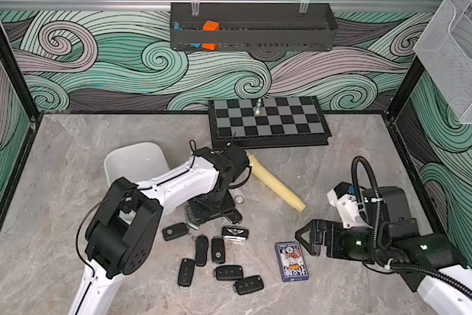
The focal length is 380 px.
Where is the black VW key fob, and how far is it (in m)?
(180, 229), 0.959 m
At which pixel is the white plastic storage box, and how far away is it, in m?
(145, 160), 1.080 m
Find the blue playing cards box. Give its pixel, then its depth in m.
(290, 254), 0.903 m
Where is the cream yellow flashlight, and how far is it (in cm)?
(257, 167), 105.7 cm
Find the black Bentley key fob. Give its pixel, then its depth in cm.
(229, 232), 95.2 cm
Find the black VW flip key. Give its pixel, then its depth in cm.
(219, 248), 92.5 cm
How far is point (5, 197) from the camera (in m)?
1.089
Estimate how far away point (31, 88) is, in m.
1.204
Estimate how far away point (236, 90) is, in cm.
122.5
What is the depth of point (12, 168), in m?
1.149
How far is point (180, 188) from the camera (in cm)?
63.6
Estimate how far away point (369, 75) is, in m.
1.180
